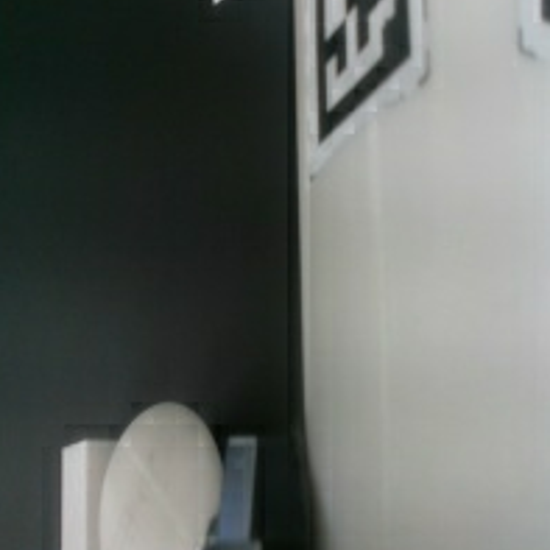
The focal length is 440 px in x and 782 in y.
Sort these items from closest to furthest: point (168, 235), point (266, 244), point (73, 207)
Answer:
point (266, 244), point (168, 235), point (73, 207)

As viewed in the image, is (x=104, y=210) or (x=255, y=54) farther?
(x=104, y=210)

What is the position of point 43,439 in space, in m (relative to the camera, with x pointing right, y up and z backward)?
(-0.159, -0.064, -0.312)

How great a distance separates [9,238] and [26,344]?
2.31 inches

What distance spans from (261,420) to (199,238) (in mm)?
76

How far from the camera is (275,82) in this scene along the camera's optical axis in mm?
256

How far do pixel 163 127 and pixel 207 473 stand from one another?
14.6cm

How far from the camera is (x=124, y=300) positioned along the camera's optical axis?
0.957 feet

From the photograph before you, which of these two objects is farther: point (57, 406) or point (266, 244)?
point (57, 406)

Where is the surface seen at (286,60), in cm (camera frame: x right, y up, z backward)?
(0.6, 7.0, -25.4)

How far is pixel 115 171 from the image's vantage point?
0.310 metres

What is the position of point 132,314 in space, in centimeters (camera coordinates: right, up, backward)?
(-9.1, -1.4, -28.7)

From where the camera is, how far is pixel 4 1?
16.01 inches

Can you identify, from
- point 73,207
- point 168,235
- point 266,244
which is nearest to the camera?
point 266,244

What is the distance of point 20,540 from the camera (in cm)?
31.0

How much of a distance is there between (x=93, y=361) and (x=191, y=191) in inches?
3.70

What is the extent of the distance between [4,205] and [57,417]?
12.8cm

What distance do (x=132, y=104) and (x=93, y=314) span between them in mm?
85

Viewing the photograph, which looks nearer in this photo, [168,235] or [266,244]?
[266,244]

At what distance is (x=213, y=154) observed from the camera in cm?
27.1

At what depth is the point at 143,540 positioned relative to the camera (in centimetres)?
19.0

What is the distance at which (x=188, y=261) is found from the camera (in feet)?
0.887

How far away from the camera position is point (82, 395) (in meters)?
0.299
